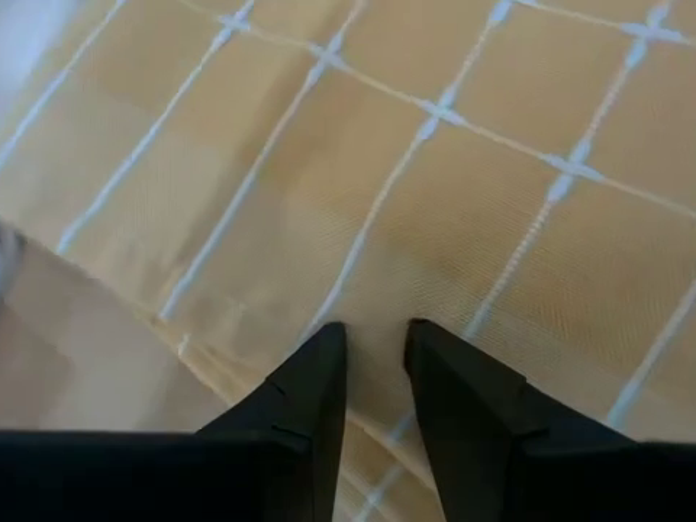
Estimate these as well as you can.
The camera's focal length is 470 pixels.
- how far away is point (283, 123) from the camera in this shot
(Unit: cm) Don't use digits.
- thirteen centimetres
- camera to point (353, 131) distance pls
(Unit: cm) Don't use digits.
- twelve centimetres
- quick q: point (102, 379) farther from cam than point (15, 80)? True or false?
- false
